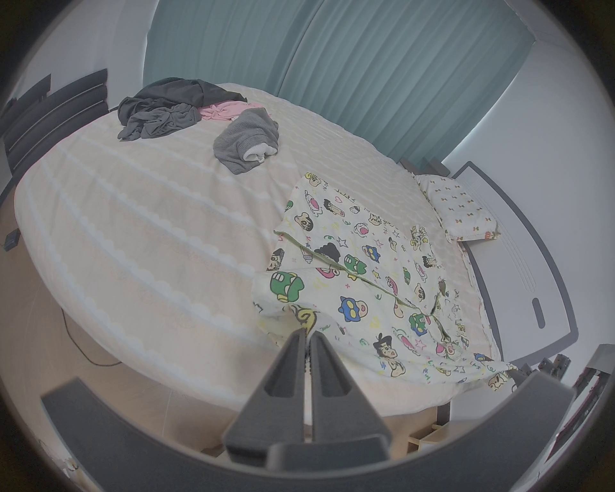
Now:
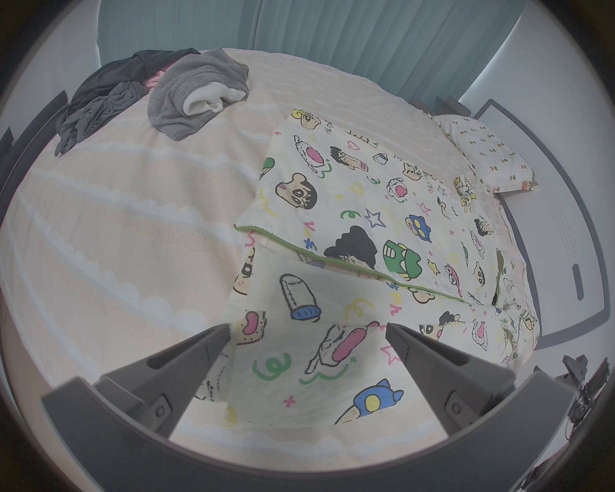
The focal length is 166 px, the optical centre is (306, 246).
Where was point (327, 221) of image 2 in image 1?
[316, 238]
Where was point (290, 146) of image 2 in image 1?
[302, 196]
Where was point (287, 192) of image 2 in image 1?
[299, 220]
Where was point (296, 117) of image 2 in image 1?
[307, 177]
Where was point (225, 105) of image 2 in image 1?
[265, 157]
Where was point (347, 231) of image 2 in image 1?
[326, 244]
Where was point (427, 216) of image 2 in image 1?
[380, 247]
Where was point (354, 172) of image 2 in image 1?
[335, 216]
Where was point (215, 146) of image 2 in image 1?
[260, 186]
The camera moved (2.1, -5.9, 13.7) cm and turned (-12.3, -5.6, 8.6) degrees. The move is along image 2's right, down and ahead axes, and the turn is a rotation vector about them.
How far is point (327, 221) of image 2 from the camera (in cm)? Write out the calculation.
In image 1: (316, 238)
Lens distortion: small
With the camera's turn undone = (316, 238) rotated by (12.3, 5.6, -8.6) degrees = (329, 198)
Disparity in y = 198 - 221 = -23 px
Pixels from centre = 198 - 246 = -48 px
Depth = (focal length * move down - pixels from centre * move ahead) / disparity = (166 * (-5.9) - (-48) * 13.7) / (-23) = (-979.4 - (-657.6)) / (-23) = -321.8 / (-23) = 14.0 cm
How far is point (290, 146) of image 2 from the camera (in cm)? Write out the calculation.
In image 1: (302, 196)
Lens distortion: too large to triangulate
Estimated depth ≈ 17.5 cm
